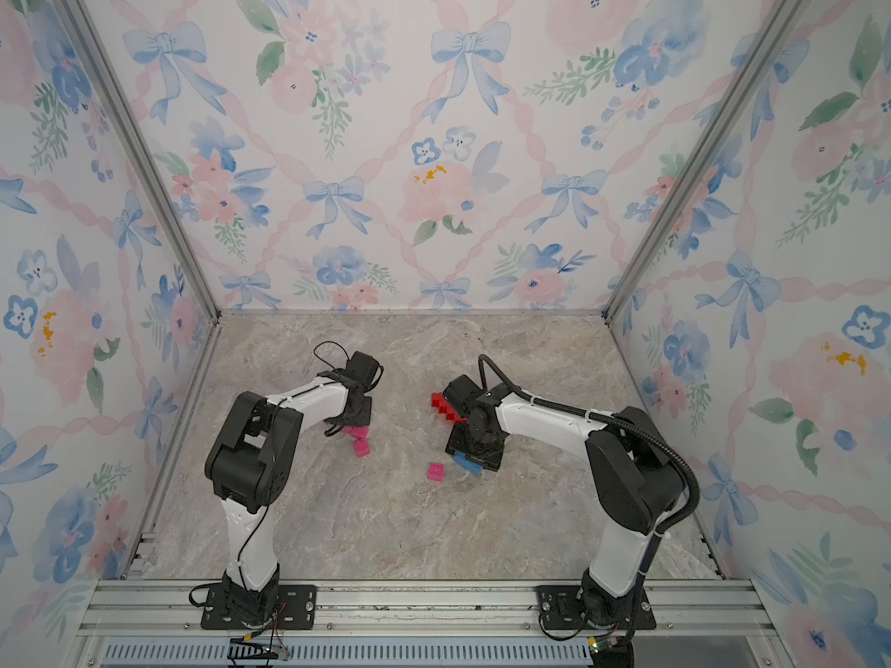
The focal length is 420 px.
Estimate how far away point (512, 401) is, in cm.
66.6
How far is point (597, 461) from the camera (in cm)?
50.4
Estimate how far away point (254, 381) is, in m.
1.073
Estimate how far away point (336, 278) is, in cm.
117.5
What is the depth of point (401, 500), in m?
0.885
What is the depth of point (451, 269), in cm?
115.8
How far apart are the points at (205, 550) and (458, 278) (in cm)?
89.9
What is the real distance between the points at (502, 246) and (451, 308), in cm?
24.4
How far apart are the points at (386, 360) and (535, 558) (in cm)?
57.7
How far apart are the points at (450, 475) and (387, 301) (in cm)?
54.8
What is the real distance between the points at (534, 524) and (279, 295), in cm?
89.5
